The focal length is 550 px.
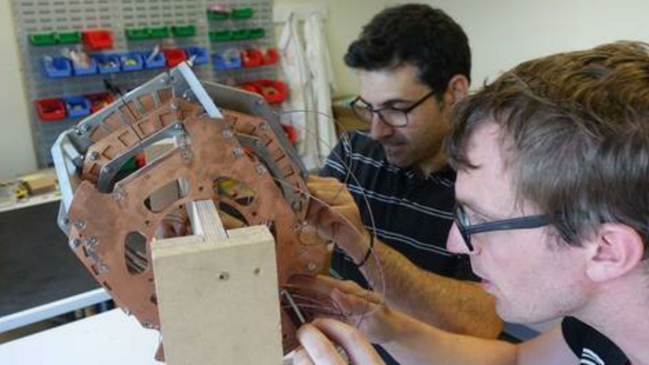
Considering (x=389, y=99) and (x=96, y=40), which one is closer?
(x=389, y=99)

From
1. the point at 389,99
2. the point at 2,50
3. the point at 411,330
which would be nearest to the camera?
the point at 411,330

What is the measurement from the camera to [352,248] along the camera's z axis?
997mm

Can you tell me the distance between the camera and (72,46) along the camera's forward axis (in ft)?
9.29

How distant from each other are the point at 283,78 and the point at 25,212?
186 centimetres

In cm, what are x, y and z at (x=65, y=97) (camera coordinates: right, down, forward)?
(-135, -44, 287)

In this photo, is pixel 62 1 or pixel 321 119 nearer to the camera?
pixel 62 1

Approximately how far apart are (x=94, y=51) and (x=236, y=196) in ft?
8.20

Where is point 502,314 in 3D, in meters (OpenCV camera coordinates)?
(0.28, 0.20, 0.86)

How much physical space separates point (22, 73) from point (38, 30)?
0.23 meters

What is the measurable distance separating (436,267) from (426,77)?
484mm

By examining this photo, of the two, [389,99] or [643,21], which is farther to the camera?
[643,21]

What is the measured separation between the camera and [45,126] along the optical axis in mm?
2862

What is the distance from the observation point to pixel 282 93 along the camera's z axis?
347cm

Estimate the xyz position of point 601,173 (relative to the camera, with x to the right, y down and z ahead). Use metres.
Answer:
(0.35, -0.01, 0.69)

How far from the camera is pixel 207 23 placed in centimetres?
325

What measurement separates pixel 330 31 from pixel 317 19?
18 centimetres

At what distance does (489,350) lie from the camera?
3.68 feet

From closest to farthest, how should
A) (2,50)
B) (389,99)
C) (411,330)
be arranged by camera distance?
(411,330)
(389,99)
(2,50)

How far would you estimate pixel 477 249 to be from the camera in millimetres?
846

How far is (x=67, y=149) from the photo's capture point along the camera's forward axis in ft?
2.54

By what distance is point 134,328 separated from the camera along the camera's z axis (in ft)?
5.07

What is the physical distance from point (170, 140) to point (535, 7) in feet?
9.85
